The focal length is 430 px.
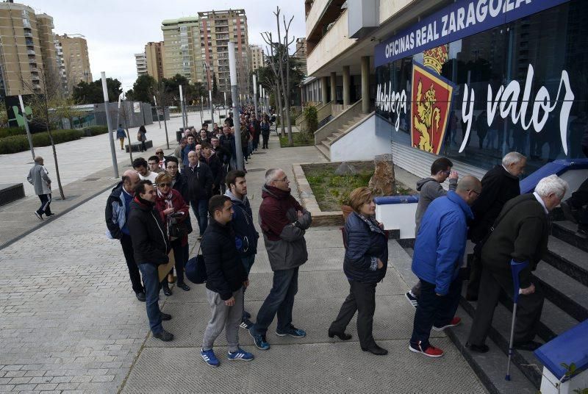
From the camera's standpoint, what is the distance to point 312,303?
210 inches

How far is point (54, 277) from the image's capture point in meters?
6.61

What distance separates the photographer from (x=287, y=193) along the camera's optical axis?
4.09m

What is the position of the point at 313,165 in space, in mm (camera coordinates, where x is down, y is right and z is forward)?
(-1100, 670, 14672)

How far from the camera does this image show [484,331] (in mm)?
3863

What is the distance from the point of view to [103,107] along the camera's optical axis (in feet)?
182

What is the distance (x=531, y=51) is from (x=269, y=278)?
5.09 m

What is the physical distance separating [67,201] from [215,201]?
33.0ft

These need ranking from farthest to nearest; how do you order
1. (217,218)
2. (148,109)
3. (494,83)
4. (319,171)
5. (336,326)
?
(148,109) → (319,171) → (494,83) → (336,326) → (217,218)

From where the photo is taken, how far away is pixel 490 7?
7281mm

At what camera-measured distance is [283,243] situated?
411cm

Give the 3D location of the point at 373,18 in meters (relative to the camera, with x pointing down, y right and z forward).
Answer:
(-5.17, 2.30, 12.32)

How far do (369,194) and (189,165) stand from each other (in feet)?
14.6

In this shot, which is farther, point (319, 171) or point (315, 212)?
point (319, 171)

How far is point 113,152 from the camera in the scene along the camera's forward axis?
49.6 ft

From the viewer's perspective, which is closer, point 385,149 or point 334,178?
point 334,178

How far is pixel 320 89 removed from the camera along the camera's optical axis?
37.2 meters

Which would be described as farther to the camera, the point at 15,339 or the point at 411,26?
the point at 411,26

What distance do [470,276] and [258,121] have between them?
785 inches

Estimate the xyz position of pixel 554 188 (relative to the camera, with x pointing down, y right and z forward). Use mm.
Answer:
(-64, 1978, 3236)

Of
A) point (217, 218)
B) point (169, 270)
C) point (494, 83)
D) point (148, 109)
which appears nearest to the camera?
point (217, 218)

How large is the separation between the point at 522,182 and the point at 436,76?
5225 mm

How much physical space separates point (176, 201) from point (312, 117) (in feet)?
65.6
